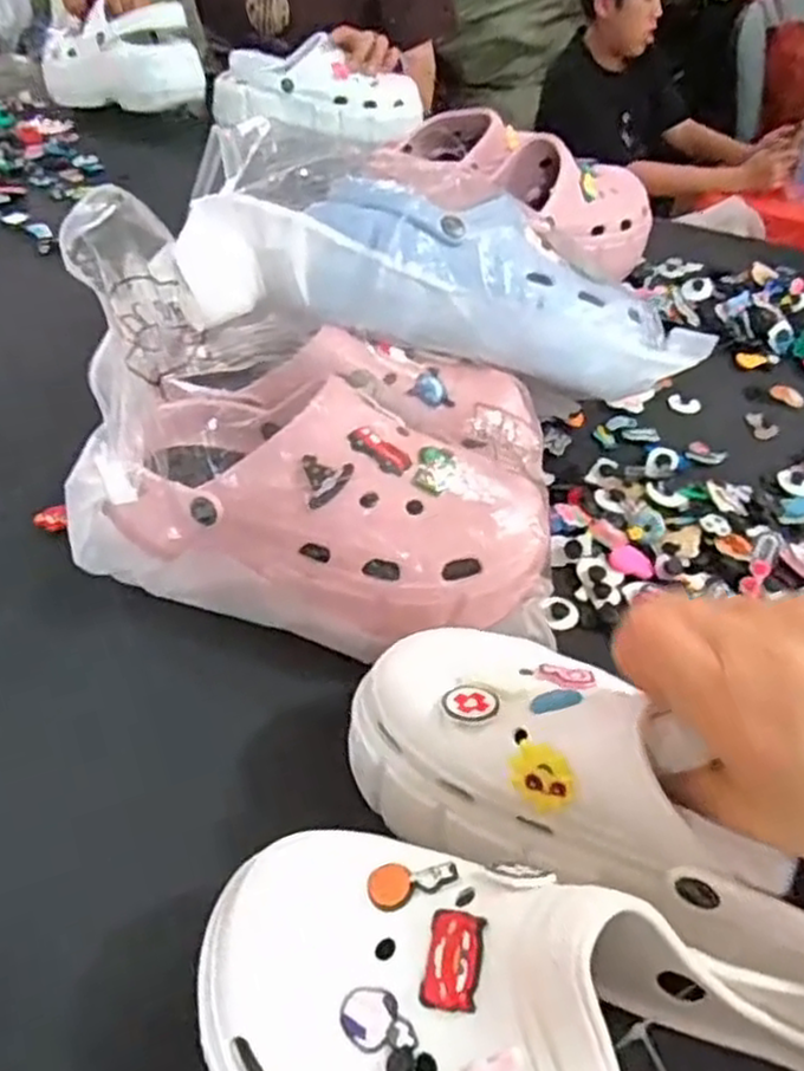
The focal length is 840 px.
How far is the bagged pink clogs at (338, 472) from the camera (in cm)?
48.0
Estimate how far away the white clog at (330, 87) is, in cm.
105.2
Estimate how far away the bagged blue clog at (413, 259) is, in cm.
53.3
